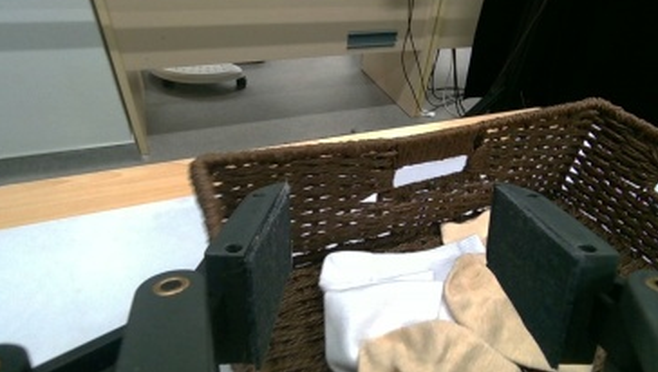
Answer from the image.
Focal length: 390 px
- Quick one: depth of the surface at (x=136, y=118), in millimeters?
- The depth is 1406 millimeters.
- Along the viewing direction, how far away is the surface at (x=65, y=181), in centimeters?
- 43.5 centimeters or so.
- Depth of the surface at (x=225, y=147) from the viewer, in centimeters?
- 158.5 centimeters, roughly.
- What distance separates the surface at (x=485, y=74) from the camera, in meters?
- The depth is 1.632 meters.
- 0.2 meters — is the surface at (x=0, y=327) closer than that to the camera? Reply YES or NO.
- NO
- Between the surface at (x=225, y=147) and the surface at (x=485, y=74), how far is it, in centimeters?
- ~112.2 centimeters
